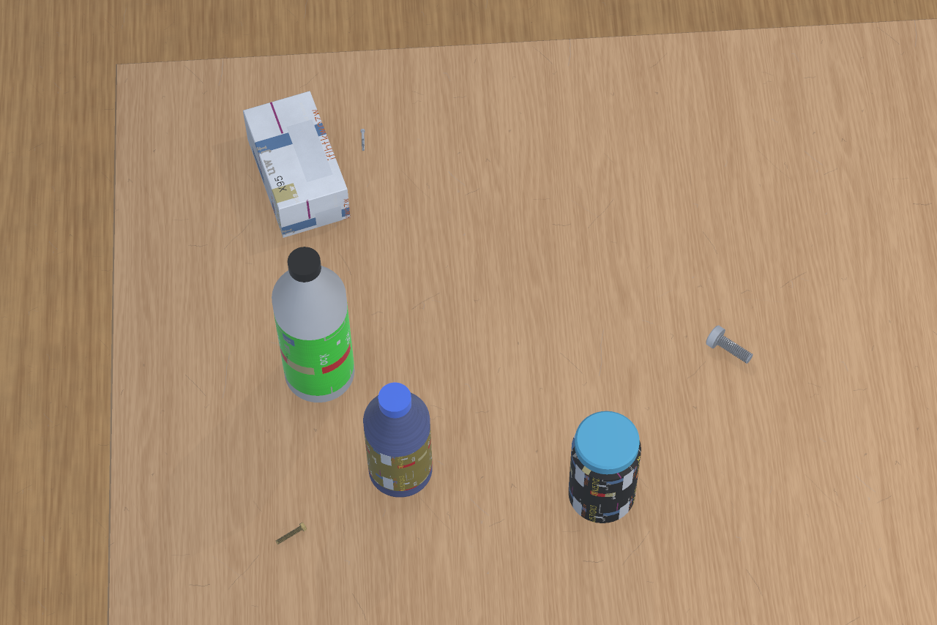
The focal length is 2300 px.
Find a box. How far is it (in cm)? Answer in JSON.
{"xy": [296, 164], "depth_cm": 232.5}
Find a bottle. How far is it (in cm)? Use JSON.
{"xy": [398, 441], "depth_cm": 211.0}
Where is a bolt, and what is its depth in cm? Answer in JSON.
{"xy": [727, 344], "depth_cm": 226.7}
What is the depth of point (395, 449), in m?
2.12
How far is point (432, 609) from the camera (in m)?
2.15
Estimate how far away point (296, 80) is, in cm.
244.3
